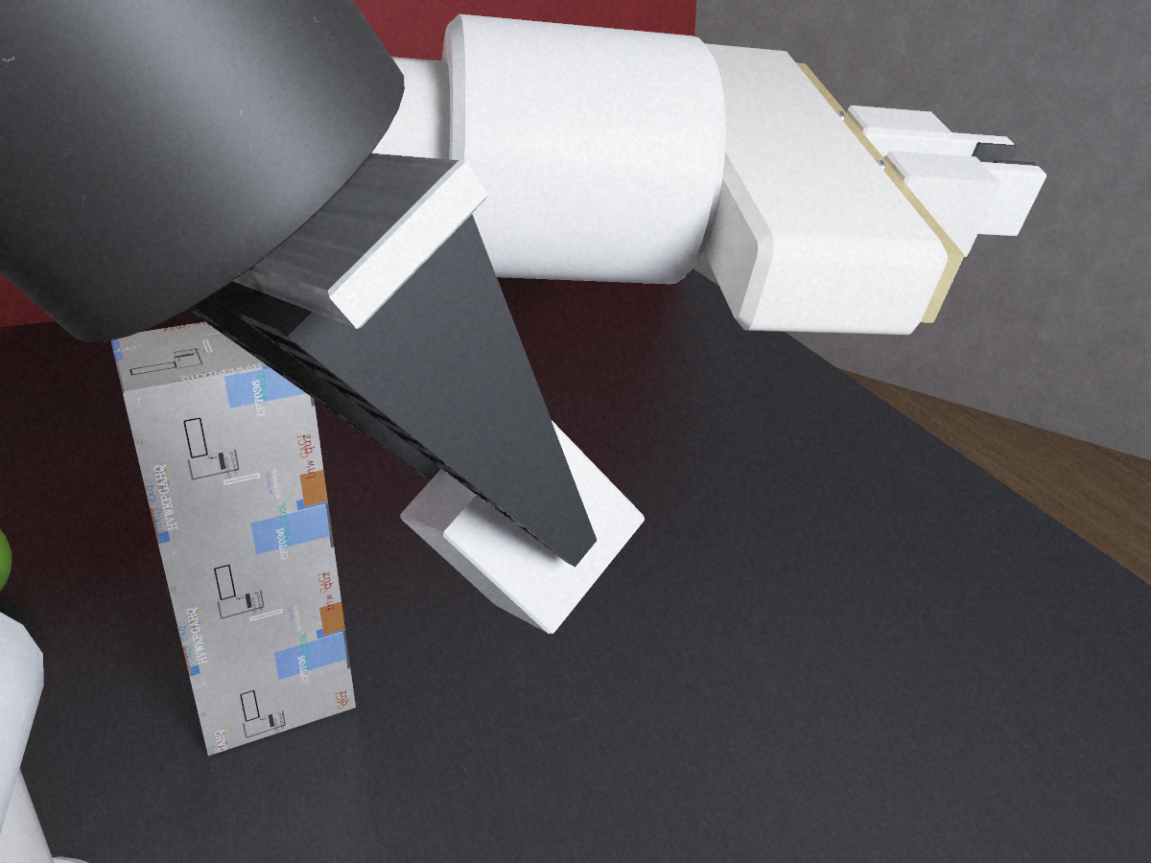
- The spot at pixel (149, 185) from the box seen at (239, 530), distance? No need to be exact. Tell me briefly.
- 33 cm or so.
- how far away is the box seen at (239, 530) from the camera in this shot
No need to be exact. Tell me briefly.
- About 43 cm.
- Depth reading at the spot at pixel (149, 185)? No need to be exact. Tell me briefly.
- Estimated at 12 cm.
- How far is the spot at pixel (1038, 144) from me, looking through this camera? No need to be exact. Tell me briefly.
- Roughly 220 cm.
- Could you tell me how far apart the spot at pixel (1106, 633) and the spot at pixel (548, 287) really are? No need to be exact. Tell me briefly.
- I get 68 cm.
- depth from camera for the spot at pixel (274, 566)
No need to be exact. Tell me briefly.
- Roughly 44 cm from the viewpoint.
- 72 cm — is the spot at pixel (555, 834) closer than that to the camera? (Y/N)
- Y
